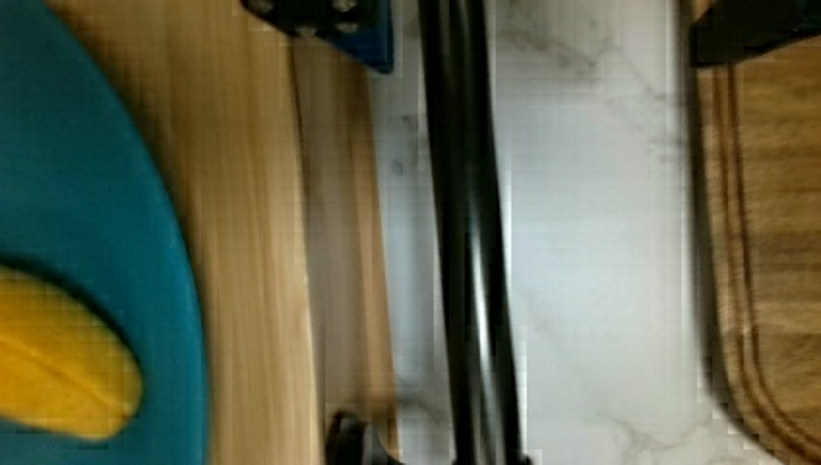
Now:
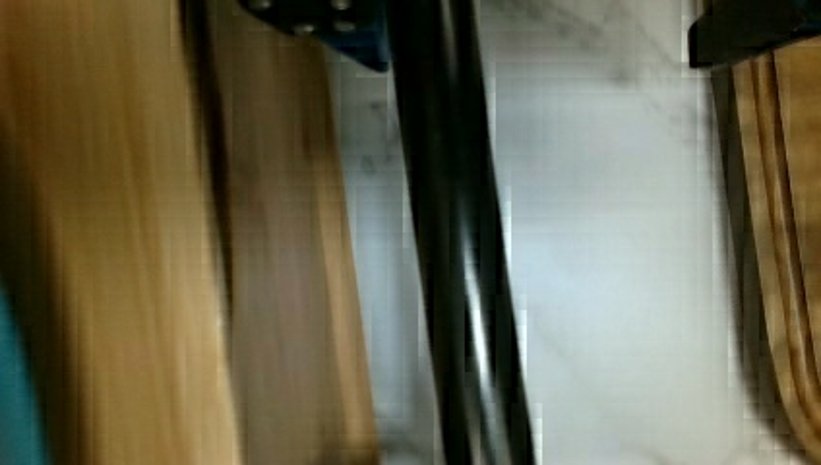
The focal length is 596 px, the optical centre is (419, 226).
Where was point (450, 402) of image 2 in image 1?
[457, 352]
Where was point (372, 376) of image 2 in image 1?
[392, 344]
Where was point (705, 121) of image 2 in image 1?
[678, 143]
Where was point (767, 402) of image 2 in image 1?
[719, 385]
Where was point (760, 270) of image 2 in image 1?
[716, 270]
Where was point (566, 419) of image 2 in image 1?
[551, 387]
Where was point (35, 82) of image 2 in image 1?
[185, 107]
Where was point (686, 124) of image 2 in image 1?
[662, 146]
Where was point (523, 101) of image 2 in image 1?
[528, 121]
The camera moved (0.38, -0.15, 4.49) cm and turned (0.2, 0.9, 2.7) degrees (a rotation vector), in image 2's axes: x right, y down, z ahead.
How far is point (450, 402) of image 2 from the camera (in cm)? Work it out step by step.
Same point in image 1: (457, 352)
Lens distortion: small
Without the rotation = (457, 352) rotated by (-0.2, -0.9, -2.7) degrees = (454, 352)
Disparity in y = 352 - 402 = -50 px
Pixels from centre = 352 - 226 = 126 px
Depth = (focal length * move down - pixels from centre * move ahead) / disparity = (596 * (-0.15) - 126 * 4.49) / (-50) = (-89.4 - 565.74) / (-50) = -655.14 / (-50) = 13.1 cm
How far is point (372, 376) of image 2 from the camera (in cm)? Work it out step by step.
Same point in image 1: (392, 344)
Lens distortion: small
Without the rotation = (392, 344) rotated by (-0.2, -0.9, -2.7) degrees = (388, 348)
Disparity in y = 348 - 376 = -28 px
Pixels from centre = 348 - 226 = 122 px
Depth = (focal length * move down - pixels from centre * move ahead) / disparity = (596 * (-0.15) - 122 * 4.49) / (-28) = (-89.4 - 547.78) / (-28) = -637.18 / (-28) = 22.8 cm
